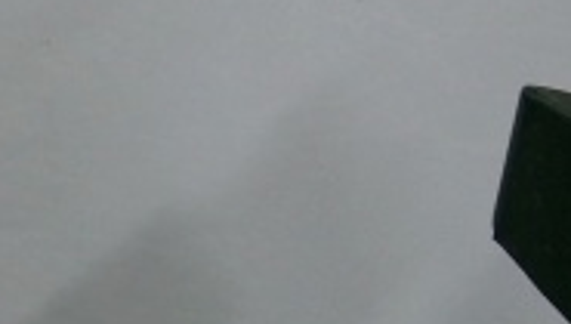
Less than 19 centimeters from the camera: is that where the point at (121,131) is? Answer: yes
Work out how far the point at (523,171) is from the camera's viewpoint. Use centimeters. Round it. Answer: 10 centimeters
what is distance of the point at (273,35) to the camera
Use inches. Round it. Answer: 7 inches
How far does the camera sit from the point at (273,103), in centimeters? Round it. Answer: 16 centimeters
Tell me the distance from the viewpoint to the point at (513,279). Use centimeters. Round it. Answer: 15 centimeters
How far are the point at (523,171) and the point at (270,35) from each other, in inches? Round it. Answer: 3 inches
